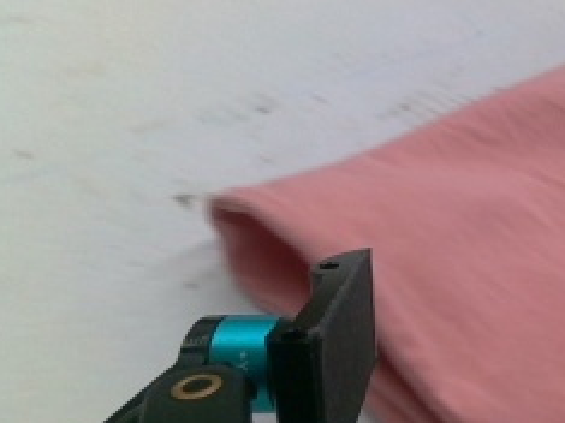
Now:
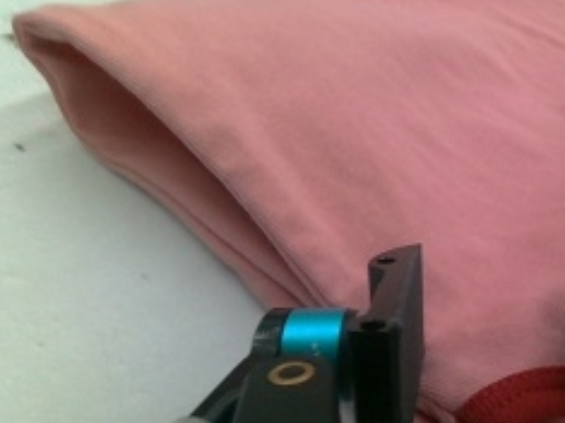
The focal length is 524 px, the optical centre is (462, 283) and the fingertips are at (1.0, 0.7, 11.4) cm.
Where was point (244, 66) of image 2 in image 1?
[365, 227]
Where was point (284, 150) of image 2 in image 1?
[397, 289]
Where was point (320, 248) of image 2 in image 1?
[427, 359]
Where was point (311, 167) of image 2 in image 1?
[413, 303]
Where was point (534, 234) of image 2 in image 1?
out of view
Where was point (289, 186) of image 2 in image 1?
[402, 313]
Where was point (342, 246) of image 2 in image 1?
[440, 359]
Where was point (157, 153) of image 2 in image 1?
[295, 292]
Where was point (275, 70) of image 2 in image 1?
[385, 231]
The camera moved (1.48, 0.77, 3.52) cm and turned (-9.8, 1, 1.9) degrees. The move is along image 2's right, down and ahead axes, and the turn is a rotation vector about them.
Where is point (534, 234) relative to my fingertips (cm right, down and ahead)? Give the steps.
In image 1: out of view, so can't triangulate
Depth by eye ~ 14.1 cm
Right of the camera = (x - centre x) * depth / focal length = (534 - 462) * 14.1 / 524 = 1.9 cm
Down from the camera = (y - centre y) * depth / focal length = (234 - 283) * 14.1 / 524 = -1.3 cm
Offset = (right, down, depth) - fingertips = (1.9, -1.3, 14.1) - (1.0, 0.7, 11.4) = (0.9, -2.0, 2.7) cm
Between the fingers? no
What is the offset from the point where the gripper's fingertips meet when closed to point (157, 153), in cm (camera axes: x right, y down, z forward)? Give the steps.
In image 1: (295, 292)
Lens distortion: small
Corrected for the turn = (295, 292) rotated by (9.8, -1, -1.9) degrees = (282, 207)
Parallax in x = 282 - 157 = 125 px
Pixels from centre = 282 - 462 = -180 px
Depth = (focal length * move right - pixels from centre * move ahead) / parallax = (524 * 1.48 - (-180) * 3.52) / 125 = (775.52 - (-633.6)) / 125 = 1409.12 / 125 = 11.3 cm
Right of the camera = (x - centre x) * depth / focal length = (157 - 462) * 11.3 / 524 = -6.6 cm
Down from the camera = (y - centre y) * depth / focal length = (153 - 283) * 11.3 / 524 = -2.8 cm
Offset = (right, down, depth) - fingertips = (-6.6, -2.8, 11.3) - (1.0, 0.7, 11.4) = (-7.6, -3.5, -0.1) cm
Between the fingers? no
